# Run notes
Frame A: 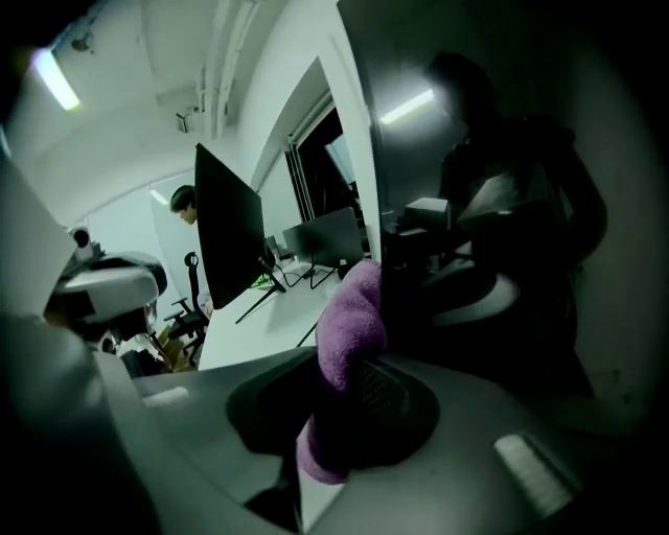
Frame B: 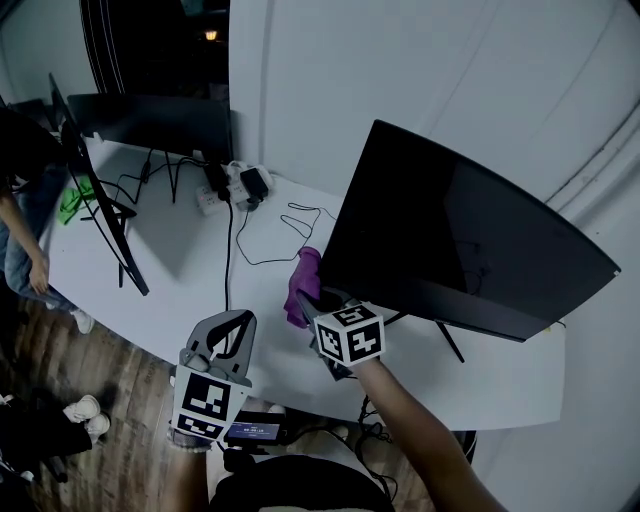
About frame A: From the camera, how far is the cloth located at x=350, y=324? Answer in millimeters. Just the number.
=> 90
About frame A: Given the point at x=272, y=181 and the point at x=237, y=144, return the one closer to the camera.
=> point at x=272, y=181
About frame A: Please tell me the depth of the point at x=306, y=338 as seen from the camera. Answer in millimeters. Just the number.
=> 327
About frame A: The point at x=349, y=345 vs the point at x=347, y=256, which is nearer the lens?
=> point at x=349, y=345
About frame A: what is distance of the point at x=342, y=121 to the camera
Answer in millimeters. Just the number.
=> 497
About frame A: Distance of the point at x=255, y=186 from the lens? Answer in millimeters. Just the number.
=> 2124
